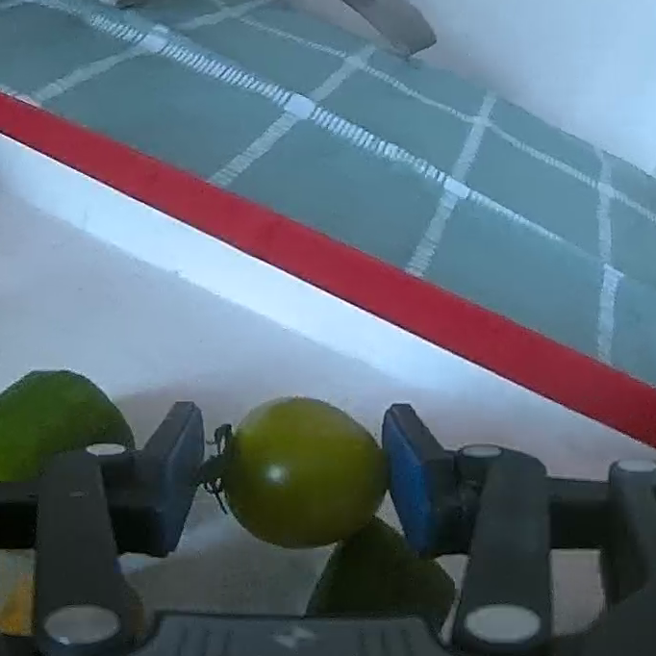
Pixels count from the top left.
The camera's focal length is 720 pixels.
[INFO] deeper object, the cloth at (x=364, y=144) vs the green tomato at (x=305, y=474): The cloth.
[INFO] the green tomato at (x=305, y=474) width: 1 inch.
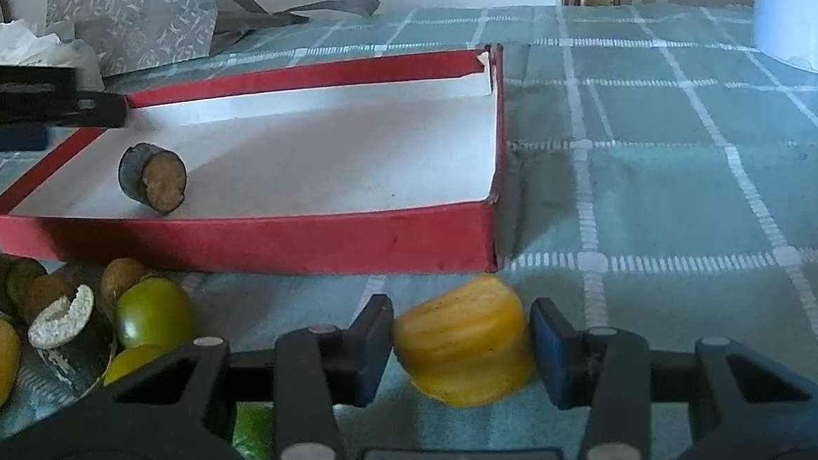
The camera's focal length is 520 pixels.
[INFO] deeper object, the green tomato at (x=152, y=313) vs the red box at (x=354, y=165): The red box.
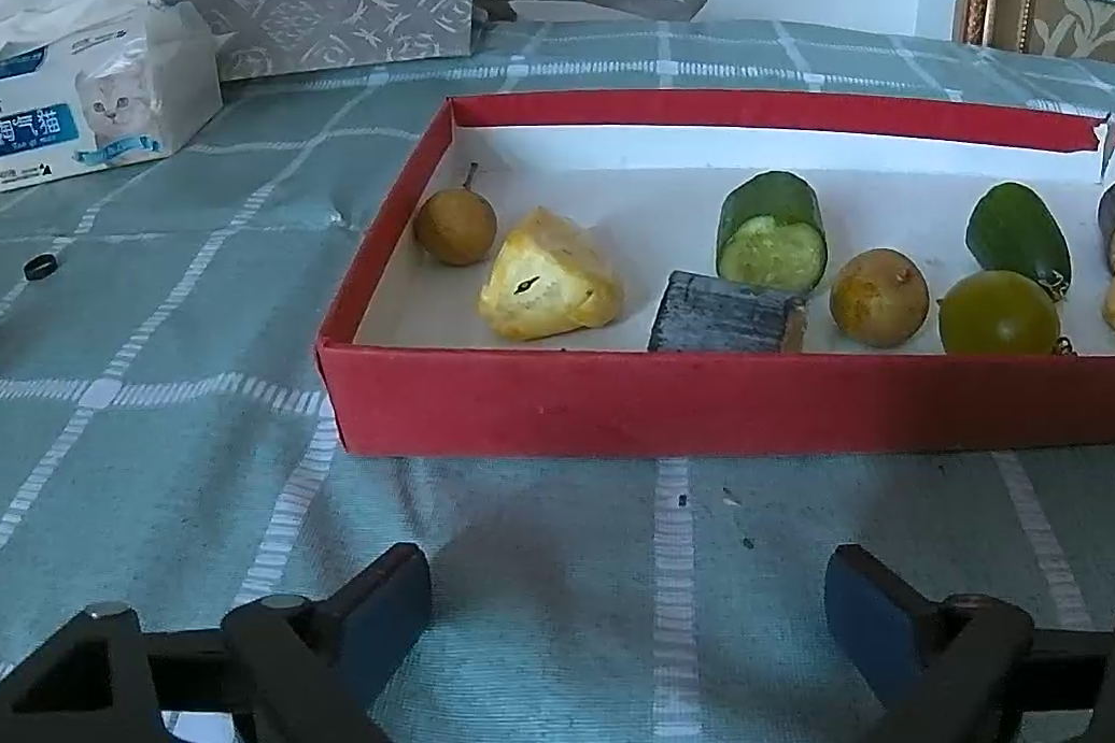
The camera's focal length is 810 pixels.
[INFO] deeper object, the yellow chunk at (x=550, y=284) vs the tissue box at (x=126, y=89): The tissue box.
